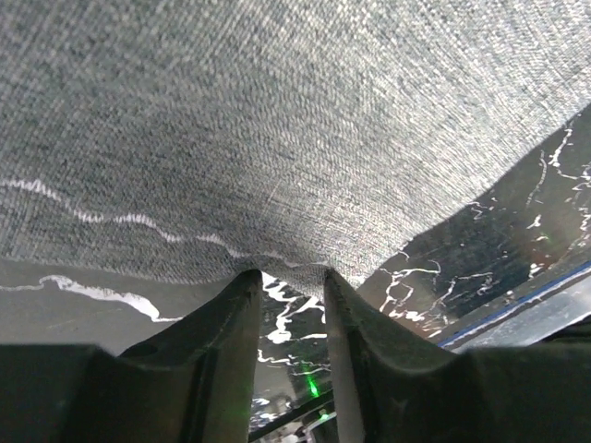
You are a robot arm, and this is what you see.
> Which of the two, point (158, 182) or point (67, 116), is further from the camera?
point (158, 182)
> Point (538, 158) or point (202, 67), which one's closer?
point (202, 67)
> point (337, 280) or point (41, 187) nearer to camera
point (41, 187)
> Give me the direct distance from point (202, 67) to point (538, 158). Measure in inches.
5.9 in
> What's the distance between point (337, 280) and point (158, 182)? Measure in inches.
2.5 in
> How far is point (67, 116) away from point (41, 187)? Measure in inches.
0.8 in
> At what distance from the camera does point (368, 39) appear? Measure in inches.
3.6 in
